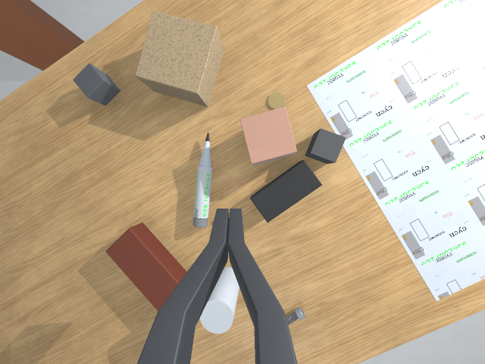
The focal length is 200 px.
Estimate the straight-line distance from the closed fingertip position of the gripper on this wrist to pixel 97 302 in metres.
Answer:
0.274

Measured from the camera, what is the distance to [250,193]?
0.251 metres

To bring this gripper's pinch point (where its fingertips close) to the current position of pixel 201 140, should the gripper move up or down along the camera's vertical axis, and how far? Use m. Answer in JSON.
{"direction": "up", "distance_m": 0.079}

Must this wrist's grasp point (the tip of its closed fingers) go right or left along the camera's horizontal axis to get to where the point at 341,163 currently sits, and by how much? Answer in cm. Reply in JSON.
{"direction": "right", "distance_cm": 12.7}

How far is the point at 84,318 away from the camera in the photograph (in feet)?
0.912

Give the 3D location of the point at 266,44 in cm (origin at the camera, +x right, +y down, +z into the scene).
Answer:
(2.9, -16.8, 24.3)

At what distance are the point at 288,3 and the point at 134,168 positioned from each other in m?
0.280

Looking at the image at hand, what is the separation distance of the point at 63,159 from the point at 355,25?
409 mm

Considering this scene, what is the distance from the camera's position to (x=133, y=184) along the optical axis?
10.43 inches

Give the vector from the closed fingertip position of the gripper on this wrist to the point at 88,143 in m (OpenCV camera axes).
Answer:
(-0.200, -0.078, 0.130)

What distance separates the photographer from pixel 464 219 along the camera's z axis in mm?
228

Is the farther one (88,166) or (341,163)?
(88,166)

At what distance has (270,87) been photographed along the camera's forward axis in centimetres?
24.4

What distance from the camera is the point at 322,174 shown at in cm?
24.2

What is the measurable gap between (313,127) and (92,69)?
10.64 inches

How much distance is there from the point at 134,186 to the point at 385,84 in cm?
33.4

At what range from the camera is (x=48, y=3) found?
4.133 feet

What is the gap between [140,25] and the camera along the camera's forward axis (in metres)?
0.257

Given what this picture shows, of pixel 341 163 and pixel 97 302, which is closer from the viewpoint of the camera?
pixel 341 163

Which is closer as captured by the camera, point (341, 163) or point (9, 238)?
point (341, 163)

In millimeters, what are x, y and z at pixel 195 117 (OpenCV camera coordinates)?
(-60, -83, 254)

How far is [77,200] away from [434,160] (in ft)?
1.480

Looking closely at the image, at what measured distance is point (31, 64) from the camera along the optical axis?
3.496 ft

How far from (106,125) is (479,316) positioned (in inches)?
73.39

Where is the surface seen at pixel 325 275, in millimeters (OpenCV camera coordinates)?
(102, 115, 245)
